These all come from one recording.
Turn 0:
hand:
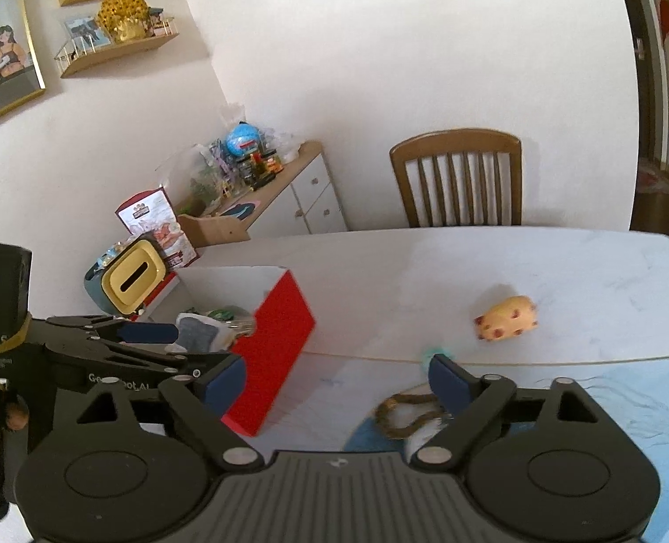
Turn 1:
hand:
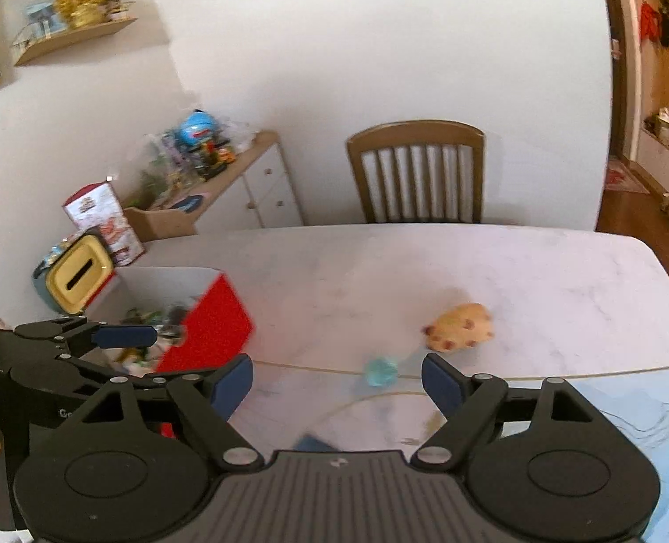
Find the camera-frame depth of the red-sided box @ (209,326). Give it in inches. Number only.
14.8
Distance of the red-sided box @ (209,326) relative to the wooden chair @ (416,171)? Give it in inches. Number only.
37.0
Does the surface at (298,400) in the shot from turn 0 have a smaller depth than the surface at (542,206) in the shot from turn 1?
yes
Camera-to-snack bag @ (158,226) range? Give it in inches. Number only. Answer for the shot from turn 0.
29.7
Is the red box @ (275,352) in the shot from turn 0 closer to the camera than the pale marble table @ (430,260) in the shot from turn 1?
yes
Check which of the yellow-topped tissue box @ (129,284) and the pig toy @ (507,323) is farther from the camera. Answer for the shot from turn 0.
yellow-topped tissue box
